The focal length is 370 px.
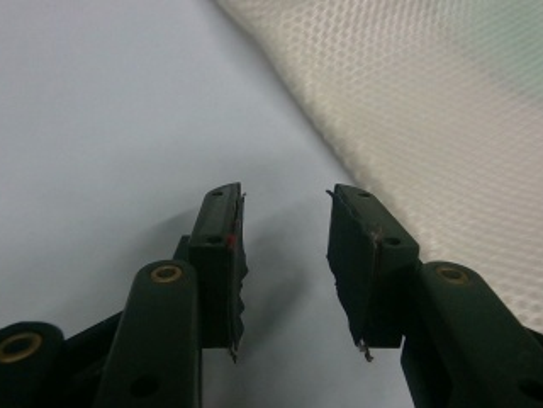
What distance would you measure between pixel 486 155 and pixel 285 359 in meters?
0.107

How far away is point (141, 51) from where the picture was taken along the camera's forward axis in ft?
0.476

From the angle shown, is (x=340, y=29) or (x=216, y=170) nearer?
(x=216, y=170)

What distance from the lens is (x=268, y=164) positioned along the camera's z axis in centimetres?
13.1

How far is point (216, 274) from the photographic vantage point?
0.238ft

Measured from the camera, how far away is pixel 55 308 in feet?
0.329

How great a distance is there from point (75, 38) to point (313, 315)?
0.140m

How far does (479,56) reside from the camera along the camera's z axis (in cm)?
16.2

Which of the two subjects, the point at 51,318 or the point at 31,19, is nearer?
the point at 51,318

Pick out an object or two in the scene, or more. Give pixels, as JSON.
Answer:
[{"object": "mesh", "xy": [453, 128]}]

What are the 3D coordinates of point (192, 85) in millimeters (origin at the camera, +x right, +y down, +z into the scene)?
(-31, -46, 141)

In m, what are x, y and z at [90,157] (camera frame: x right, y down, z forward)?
(-0.062, -0.016, 0.122)

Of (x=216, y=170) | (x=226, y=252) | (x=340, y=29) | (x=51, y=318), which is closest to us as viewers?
(x=226, y=252)

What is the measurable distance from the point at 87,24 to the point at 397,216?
0.471ft

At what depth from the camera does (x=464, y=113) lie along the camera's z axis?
0.150 metres

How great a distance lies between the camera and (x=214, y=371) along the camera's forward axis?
0.101 metres

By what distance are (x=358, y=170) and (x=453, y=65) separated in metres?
0.072

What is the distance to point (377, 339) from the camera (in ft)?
0.247
